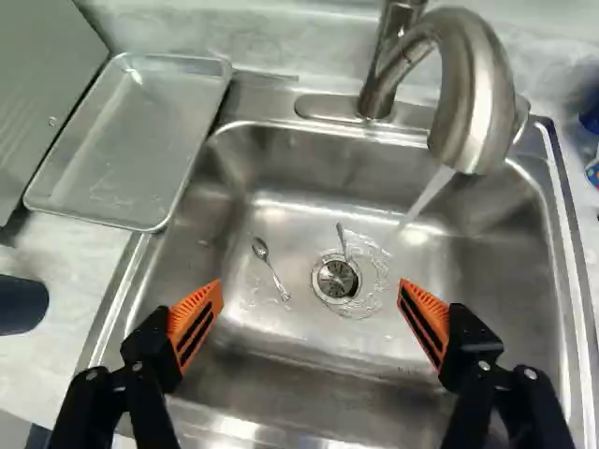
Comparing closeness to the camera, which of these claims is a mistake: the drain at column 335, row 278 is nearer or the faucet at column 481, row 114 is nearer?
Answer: the drain is nearer
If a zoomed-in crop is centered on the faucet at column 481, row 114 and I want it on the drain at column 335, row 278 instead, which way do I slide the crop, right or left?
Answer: left
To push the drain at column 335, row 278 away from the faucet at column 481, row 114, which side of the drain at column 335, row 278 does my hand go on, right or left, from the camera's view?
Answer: right
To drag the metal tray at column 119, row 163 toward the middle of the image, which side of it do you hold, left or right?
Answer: right
